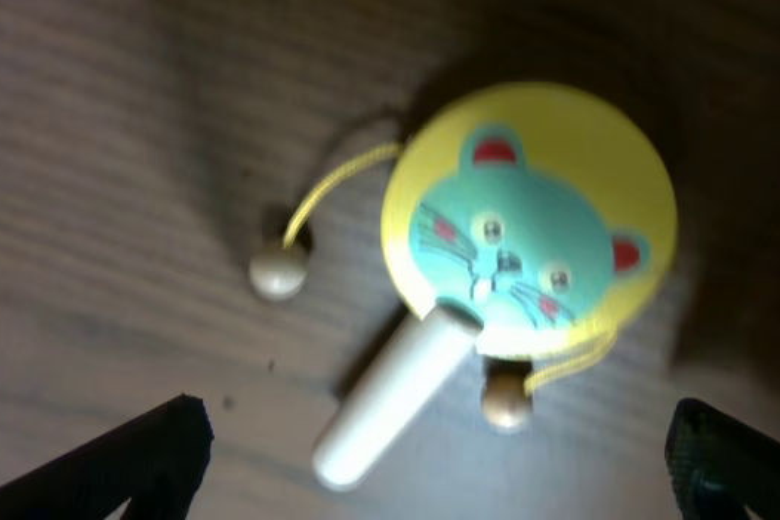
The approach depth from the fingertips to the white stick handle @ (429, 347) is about 0.3 inches.
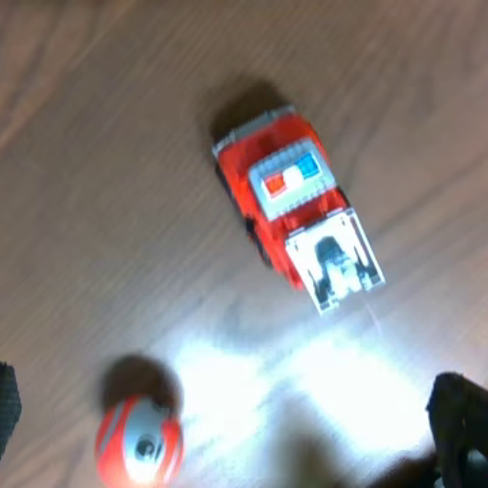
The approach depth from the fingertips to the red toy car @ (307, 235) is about 5.4 inches.
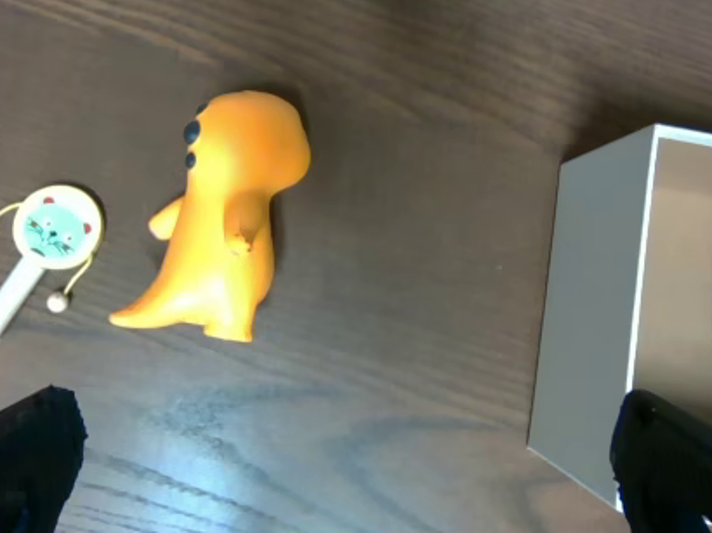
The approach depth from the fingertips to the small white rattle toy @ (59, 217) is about 9.1 inches.
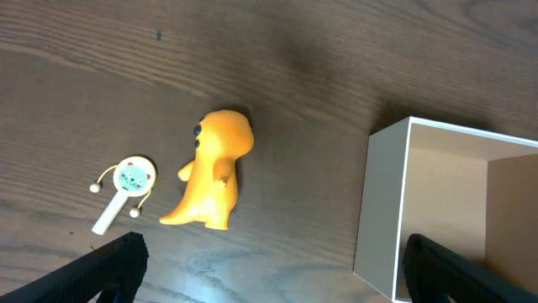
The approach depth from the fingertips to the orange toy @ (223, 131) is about 8.4 inches.
